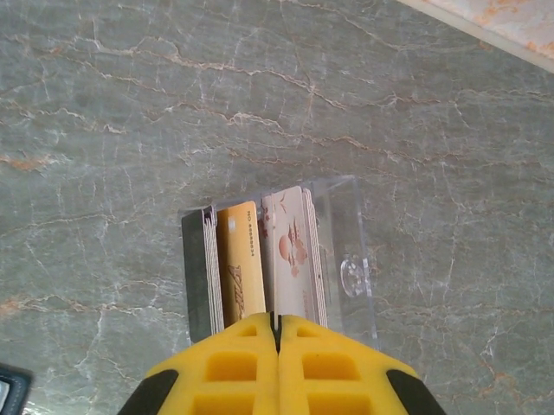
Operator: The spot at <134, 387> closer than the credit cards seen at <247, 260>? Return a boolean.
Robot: false
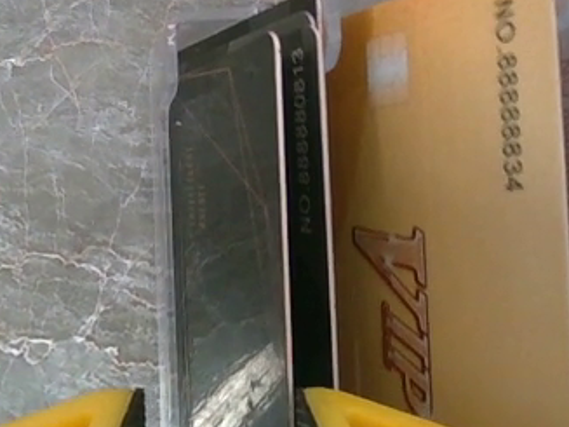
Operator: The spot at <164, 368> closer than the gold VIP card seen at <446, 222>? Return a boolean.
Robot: false
